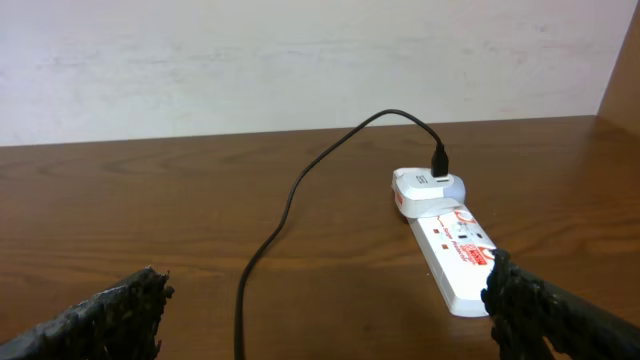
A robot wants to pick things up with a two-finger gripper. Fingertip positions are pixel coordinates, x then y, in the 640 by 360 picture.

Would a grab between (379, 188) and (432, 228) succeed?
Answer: Yes

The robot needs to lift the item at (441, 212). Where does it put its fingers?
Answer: [[418, 254], [484, 226]]

